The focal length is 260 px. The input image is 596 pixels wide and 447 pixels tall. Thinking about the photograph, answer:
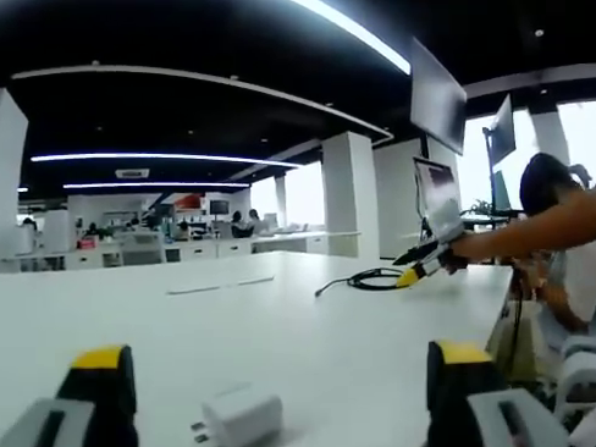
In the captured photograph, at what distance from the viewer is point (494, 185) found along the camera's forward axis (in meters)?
1.300

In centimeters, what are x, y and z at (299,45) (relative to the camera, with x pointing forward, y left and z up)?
(238.4, -6.1, 198.9)

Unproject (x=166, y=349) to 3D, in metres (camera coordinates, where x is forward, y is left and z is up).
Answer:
(0.265, 0.163, -0.160)

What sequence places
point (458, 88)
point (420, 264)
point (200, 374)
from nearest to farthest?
point (200, 374) → point (420, 264) → point (458, 88)

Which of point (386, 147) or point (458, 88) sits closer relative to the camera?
point (458, 88)

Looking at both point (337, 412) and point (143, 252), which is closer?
point (337, 412)

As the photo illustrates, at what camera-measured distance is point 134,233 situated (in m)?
1.872

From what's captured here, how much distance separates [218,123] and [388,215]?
3.918m

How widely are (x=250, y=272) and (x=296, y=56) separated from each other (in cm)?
277.6

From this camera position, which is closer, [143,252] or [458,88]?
[458,88]

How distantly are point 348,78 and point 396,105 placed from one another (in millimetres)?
1264

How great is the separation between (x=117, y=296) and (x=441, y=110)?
1.276 meters

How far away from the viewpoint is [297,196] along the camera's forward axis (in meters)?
6.217

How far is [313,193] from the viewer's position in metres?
6.027

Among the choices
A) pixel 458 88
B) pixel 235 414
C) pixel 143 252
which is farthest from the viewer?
pixel 143 252

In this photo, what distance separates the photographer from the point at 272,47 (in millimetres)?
2355

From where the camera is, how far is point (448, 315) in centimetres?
33.3

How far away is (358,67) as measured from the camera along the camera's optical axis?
2.878 m

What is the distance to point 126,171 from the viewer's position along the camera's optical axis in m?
4.979

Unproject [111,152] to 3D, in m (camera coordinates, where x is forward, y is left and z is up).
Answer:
(3.938, 3.620, 1.445)

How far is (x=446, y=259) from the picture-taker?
1.509 ft

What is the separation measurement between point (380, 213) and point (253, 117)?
3.359m

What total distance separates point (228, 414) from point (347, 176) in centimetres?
479.1
